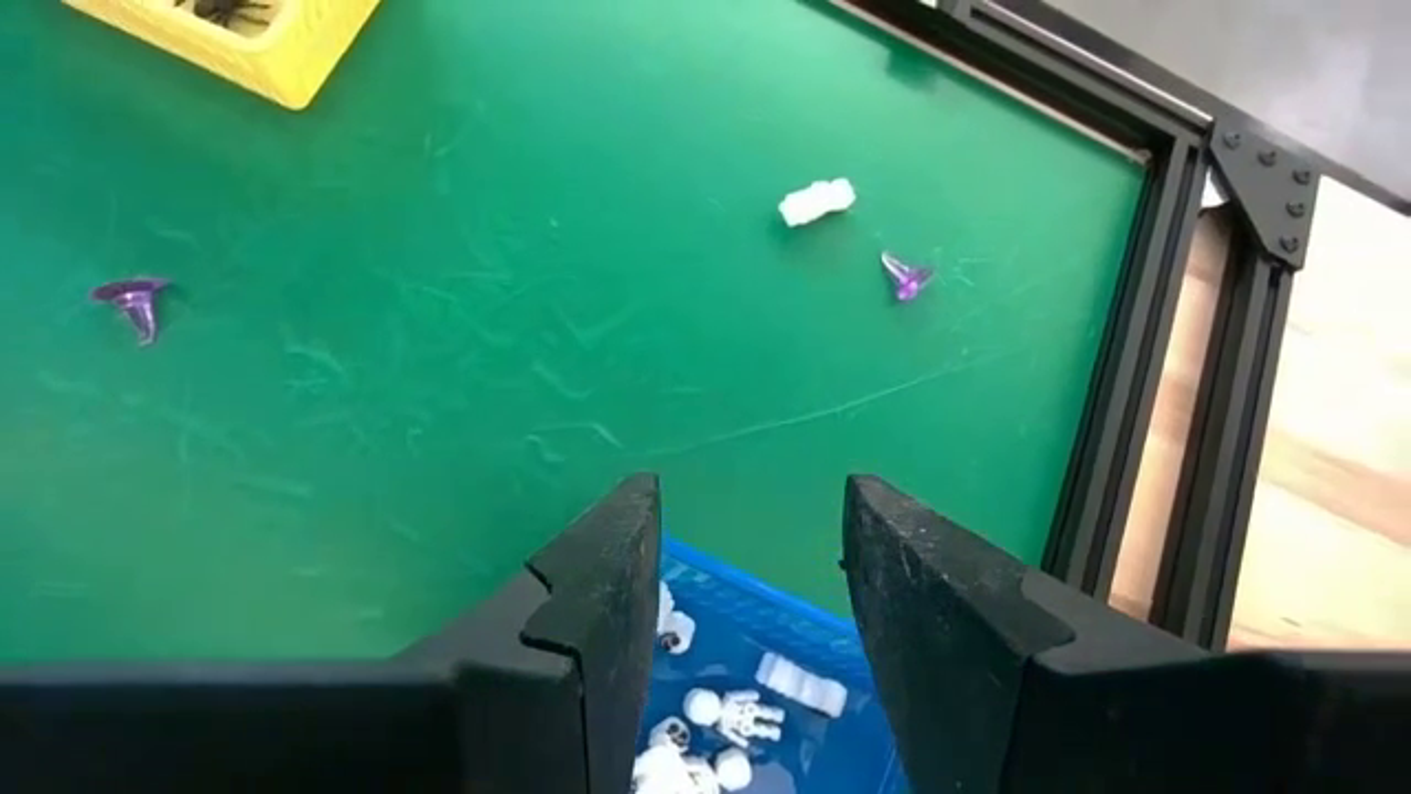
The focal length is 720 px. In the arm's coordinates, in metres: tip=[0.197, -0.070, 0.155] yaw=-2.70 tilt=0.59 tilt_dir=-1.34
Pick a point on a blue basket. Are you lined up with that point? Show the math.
Blue basket: at (728, 640)
Spot straight below the gripper: (673, 538)
Offset right in the picture ~ 0.020 m
Offset up in the picture ~ -0.036 m
Picture right, in the arm's axes = (cos(yaw), sin(yaw)) = (cos(-2.70), sin(-2.70)) = (-0.904, -0.427)
Picture up, in the arm's axes = (-sin(yaw), cos(yaw)) = (0.427, -0.904)
Move = offset right * picture right + offset up * picture up = 0.020 * (-0.904, -0.427) + (-0.036) * (0.427, -0.904) = (-0.033, 0.024) m
New position = tip + move = (0.197, -0.070) + (-0.033, 0.024) = (0.164, -0.046) m
Distance to move = sqrt((-0.033)**2 + 0.024**2) = 0.041 m
Lined up (within 0.02 m)? 0.041 >= 0.02, so no
